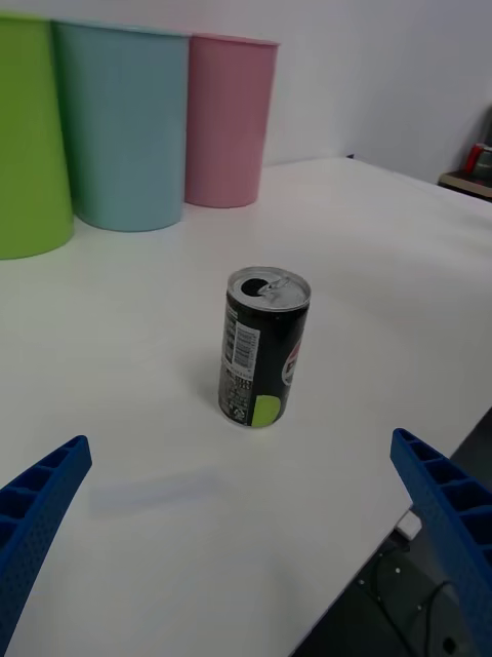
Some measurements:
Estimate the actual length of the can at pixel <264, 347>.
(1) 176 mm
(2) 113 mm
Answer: (2)
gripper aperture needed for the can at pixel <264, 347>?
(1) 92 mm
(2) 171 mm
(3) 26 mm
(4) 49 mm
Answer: (4)
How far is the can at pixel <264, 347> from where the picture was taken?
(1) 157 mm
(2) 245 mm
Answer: (2)
